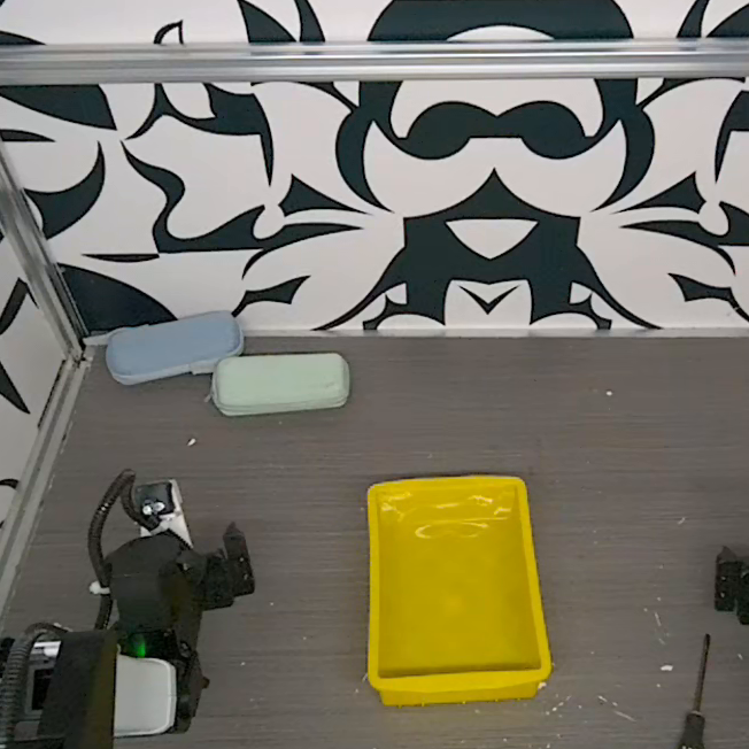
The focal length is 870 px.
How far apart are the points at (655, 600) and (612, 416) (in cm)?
26.7
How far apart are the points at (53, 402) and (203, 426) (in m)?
0.256
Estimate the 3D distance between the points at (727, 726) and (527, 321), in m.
0.626
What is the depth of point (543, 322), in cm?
127.4
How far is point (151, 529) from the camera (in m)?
0.811
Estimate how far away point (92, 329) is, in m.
1.273
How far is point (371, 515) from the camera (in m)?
0.961
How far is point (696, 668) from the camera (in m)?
0.925
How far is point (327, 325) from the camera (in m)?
1.279
